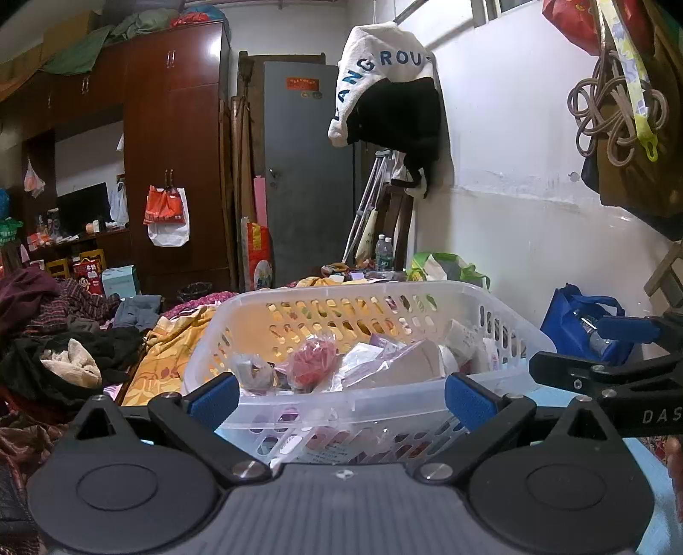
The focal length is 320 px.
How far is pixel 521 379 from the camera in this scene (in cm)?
18.9

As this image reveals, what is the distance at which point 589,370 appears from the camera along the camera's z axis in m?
0.116

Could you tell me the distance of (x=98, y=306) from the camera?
1156 mm

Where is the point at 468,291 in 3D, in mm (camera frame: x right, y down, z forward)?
(146, -14, 348)

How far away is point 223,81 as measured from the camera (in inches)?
74.56

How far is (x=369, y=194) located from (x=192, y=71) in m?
1.614

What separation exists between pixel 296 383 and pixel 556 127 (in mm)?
916

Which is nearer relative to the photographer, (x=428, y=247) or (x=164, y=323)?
(x=164, y=323)

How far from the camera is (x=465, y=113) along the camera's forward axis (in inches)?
40.26

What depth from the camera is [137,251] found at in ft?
6.787

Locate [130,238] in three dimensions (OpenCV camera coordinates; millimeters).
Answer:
(-1610, -502, 2020)

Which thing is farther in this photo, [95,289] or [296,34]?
[296,34]

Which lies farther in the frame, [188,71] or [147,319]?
[188,71]

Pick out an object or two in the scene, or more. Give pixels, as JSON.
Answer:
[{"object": "clear plastic basket", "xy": [504, 316]}]

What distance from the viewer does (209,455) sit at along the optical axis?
64mm

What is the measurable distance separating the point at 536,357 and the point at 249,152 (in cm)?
270.6

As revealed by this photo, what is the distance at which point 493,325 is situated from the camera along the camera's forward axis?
12.05 inches

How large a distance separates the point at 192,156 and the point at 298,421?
2321 mm
